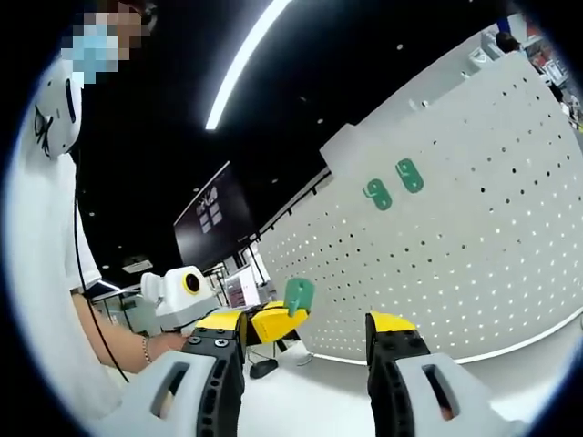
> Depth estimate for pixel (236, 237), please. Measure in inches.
28.6 in
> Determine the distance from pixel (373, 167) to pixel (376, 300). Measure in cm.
21.1 cm
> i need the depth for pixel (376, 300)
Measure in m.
0.286 m
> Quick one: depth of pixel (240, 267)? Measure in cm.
89.4 cm
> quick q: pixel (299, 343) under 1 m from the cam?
Yes
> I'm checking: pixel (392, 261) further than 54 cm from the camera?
No
